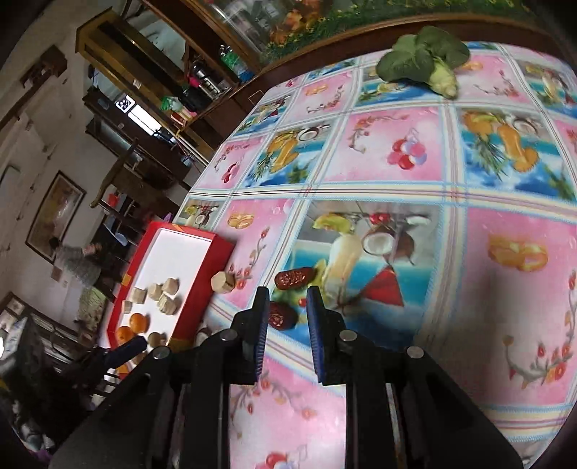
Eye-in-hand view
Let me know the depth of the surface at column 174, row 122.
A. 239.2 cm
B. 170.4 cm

B

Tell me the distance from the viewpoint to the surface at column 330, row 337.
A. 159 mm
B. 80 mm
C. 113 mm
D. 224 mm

B

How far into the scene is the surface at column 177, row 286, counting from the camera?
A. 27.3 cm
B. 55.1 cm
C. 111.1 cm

A

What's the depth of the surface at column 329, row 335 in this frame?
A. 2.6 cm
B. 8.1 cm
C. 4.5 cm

B

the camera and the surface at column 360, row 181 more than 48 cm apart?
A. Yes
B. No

B

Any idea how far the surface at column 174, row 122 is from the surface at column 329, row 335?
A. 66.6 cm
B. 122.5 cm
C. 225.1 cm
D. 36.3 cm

C

